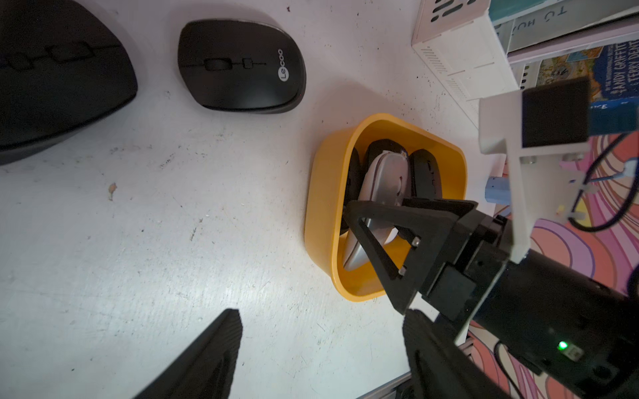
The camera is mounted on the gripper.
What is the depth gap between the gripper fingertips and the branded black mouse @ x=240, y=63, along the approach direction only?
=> 11.8 centimeters
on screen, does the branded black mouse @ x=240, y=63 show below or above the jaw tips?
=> Above
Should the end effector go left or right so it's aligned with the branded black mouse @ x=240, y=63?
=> Left
